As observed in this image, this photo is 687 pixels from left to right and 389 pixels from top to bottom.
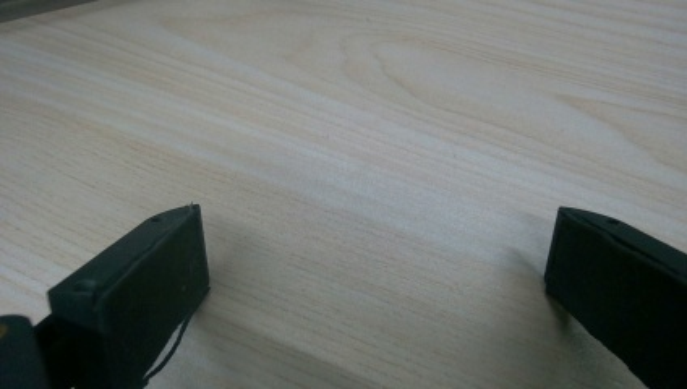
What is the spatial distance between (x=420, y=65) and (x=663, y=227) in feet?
0.304

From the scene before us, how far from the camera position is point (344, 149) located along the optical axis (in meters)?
0.117

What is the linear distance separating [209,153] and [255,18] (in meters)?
0.067

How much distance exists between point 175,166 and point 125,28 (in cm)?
7.6

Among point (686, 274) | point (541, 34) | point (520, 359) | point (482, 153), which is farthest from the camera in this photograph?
point (541, 34)

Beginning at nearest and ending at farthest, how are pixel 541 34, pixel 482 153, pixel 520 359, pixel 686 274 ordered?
pixel 686 274, pixel 520 359, pixel 482 153, pixel 541 34

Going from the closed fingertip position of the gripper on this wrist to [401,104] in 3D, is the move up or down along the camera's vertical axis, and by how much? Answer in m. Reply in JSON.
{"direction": "up", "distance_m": 0.038}

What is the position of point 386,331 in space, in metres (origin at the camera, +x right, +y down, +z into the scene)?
(0.011, 0.036, 0.091)

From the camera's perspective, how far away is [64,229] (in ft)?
0.344

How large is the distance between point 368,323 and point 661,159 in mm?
109

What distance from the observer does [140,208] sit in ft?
0.354

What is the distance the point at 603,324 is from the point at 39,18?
0.723 ft

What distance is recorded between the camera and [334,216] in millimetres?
106

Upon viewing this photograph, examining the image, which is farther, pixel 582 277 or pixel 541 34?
pixel 541 34

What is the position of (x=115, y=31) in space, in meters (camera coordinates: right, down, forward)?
(-0.094, -0.067, 0.144)

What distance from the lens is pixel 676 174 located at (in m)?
0.111

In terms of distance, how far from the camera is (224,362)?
8.8 cm

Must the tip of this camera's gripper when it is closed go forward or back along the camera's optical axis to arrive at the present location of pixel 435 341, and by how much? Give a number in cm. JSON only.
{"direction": "back", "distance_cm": 2.2}

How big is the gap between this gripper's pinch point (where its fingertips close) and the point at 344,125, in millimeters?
32

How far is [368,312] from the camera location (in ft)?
0.307

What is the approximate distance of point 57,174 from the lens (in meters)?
0.114

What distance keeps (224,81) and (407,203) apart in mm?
81

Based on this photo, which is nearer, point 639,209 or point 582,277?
point 582,277

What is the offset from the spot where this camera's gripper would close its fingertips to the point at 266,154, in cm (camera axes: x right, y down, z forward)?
(-3.4, -2.0, 0.4)

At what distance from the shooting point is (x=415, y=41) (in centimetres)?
14.0

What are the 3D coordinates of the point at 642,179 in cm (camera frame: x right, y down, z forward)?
(9.5, -0.5, 11.1)

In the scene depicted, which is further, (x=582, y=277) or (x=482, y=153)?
(x=482, y=153)
